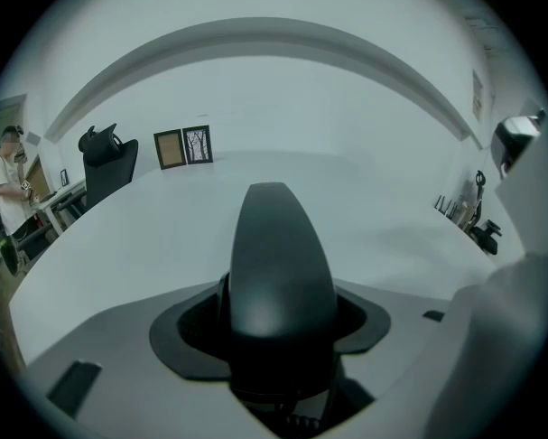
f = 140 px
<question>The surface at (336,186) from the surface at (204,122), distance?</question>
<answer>80.4 cm.</answer>
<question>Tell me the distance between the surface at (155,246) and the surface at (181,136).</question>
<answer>52.0 cm.</answer>
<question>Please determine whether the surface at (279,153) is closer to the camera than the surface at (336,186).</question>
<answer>No.</answer>
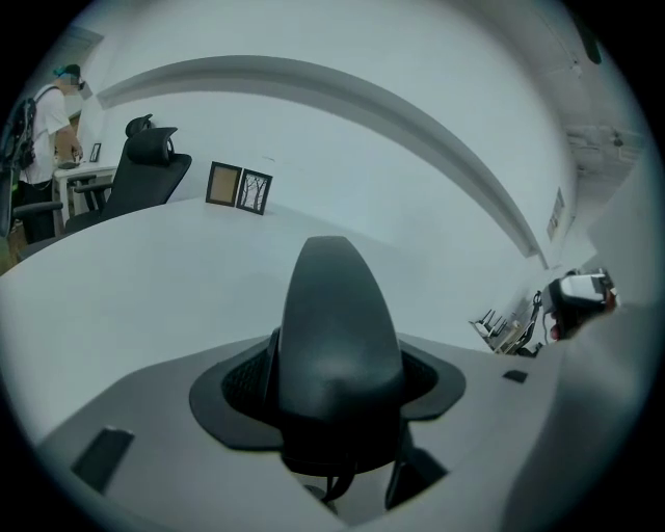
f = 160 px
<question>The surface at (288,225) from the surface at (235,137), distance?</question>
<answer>67.4 cm.</answer>
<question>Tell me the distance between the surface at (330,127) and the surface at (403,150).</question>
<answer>41.6 cm.</answer>
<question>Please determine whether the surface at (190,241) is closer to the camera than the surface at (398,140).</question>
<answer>Yes.</answer>
